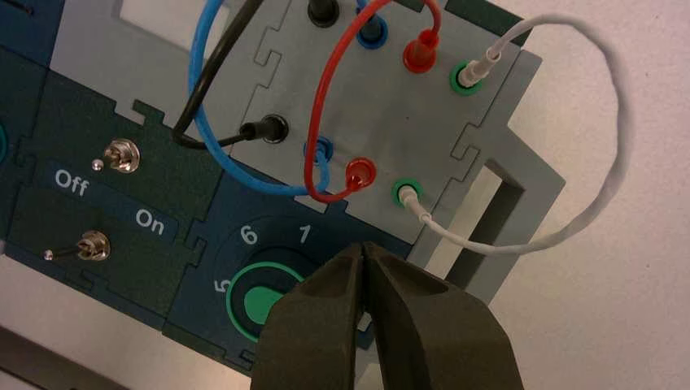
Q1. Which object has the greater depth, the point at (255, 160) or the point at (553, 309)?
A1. the point at (553, 309)

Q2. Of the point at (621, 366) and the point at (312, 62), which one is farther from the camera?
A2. the point at (621, 366)

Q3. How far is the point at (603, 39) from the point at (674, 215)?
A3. 12.7 centimetres

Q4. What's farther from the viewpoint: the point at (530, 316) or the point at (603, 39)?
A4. the point at (530, 316)

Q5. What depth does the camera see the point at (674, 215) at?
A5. 23.0 centimetres

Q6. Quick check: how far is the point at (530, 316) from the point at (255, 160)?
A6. 23.2 centimetres

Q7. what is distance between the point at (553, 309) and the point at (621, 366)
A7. 6.7 centimetres

